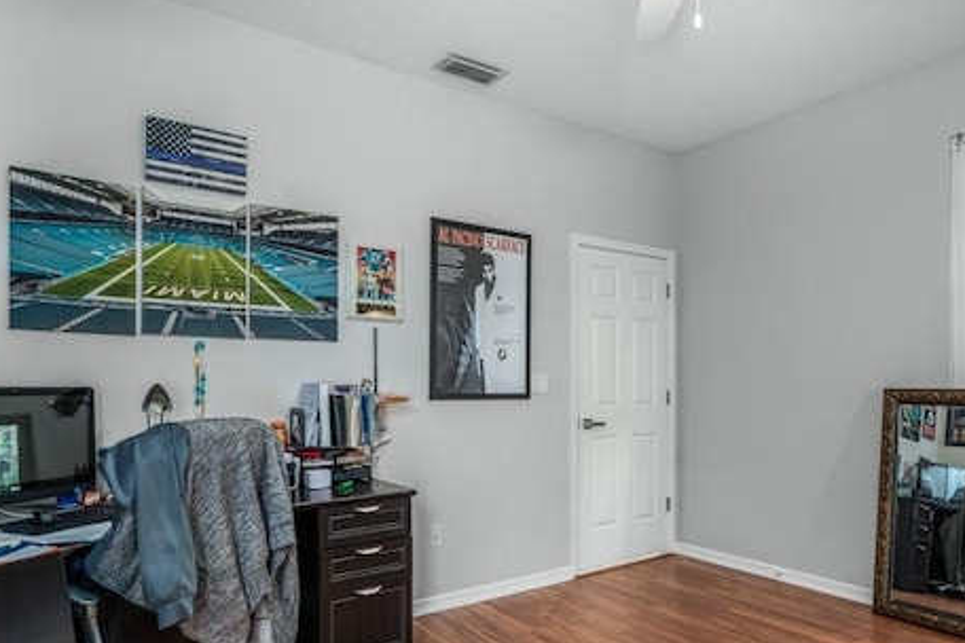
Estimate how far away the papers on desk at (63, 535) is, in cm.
208.9
